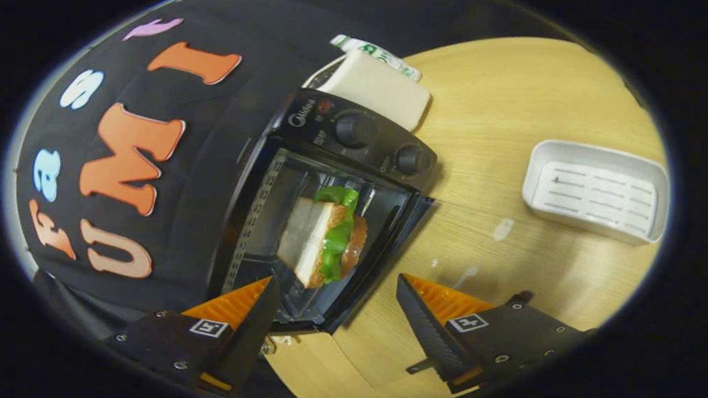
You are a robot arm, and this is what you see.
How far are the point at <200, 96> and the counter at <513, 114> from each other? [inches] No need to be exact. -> Just about 27 in.
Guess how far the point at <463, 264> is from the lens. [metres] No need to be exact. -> I'd estimate 0.19 m.
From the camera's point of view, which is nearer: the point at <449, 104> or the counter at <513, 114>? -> The counter at <513, 114>.
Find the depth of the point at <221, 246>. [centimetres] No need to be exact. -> About 18 cm from the camera.
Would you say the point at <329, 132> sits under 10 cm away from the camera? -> No
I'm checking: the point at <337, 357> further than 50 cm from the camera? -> No
